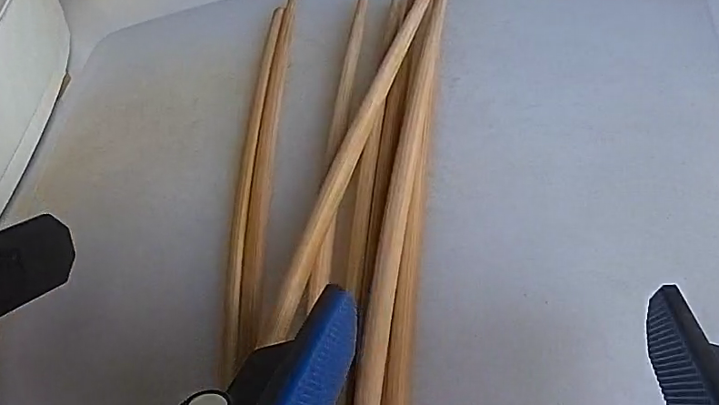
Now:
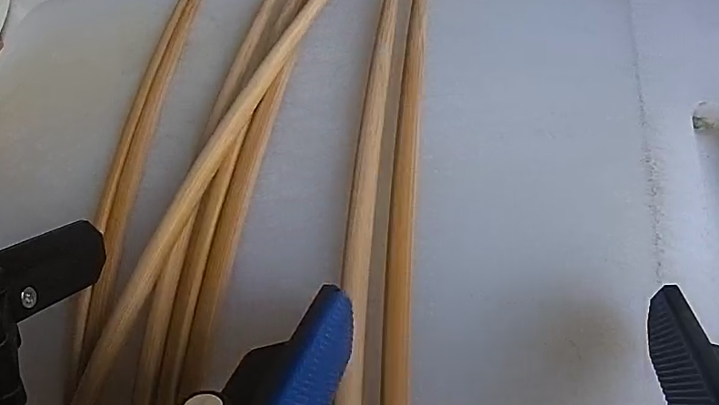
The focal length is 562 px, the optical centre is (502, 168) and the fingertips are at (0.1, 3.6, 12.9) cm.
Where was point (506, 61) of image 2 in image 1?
[605, 66]
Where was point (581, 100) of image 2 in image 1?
[680, 97]
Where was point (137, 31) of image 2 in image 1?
[224, 58]
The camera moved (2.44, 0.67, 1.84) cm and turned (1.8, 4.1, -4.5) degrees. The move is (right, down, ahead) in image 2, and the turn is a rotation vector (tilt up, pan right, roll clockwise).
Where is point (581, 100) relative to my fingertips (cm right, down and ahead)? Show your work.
Same point in image 1: (680, 97)
Lens distortion: too large to triangulate
Depth ~ 16.8 cm
Right of the camera = (x - centre x) * depth / focal length = (581 - 502) * 16.8 / 562 = 2.4 cm
Down from the camera = (y - centre y) * depth / focal length = (100 - 168) * 16.8 / 562 = -2.0 cm
From the fingertips = (right, down, depth) - fingertips = (2.4, -2.0, 16.8) - (0.1, 3.6, 12.9) = (2.3, -5.6, 3.9) cm
Between the fingers? no
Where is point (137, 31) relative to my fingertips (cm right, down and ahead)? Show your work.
Same point in image 1: (224, 58)
Lens distortion: too large to triangulate
Depth ~ 20.6 cm
Right of the camera ~ -16.3 cm
Down from the camera ~ -6.1 cm
From the fingertips = (right, down, depth) - fingertips = (-16.3, -6.1, 20.6) - (0.1, 3.6, 12.9) = (-16.4, -9.7, 7.7) cm
Between the fingers? no
